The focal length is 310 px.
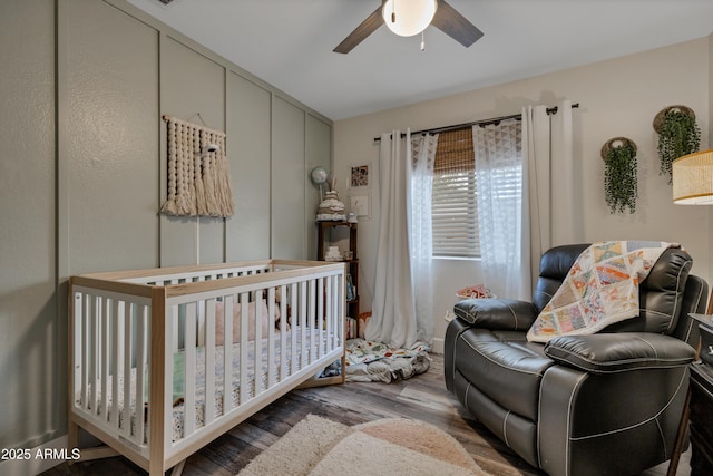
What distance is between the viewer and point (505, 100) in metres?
2.57

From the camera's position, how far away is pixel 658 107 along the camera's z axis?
2100mm

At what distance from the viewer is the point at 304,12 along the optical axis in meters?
1.76

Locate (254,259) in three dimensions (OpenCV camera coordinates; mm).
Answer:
(-826, 172, 2510)

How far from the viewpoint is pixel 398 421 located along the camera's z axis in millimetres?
1718

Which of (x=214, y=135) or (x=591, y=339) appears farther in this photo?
(x=214, y=135)

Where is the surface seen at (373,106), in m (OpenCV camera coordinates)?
(0.17, -1.30, 3.06)

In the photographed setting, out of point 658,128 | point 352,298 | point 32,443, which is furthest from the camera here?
point 352,298

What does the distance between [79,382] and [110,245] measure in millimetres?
671

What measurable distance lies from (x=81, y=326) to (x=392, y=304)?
7.26 feet

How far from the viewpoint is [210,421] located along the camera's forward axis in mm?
1319

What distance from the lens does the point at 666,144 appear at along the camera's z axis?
2.01 m

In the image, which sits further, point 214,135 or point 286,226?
point 286,226

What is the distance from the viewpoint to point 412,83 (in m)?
2.59

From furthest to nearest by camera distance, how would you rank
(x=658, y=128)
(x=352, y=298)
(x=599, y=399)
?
1. (x=352, y=298)
2. (x=658, y=128)
3. (x=599, y=399)

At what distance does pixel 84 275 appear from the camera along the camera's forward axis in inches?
58.9

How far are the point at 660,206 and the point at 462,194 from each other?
1.30 meters

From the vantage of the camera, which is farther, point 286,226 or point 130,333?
point 286,226

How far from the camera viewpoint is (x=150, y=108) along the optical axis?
1807 mm

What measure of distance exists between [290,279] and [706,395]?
173 centimetres

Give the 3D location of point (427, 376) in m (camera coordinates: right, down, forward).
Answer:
(0.54, 1.04, 2.34)

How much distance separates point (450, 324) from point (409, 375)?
0.57 m

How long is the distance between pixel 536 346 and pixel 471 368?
389 millimetres
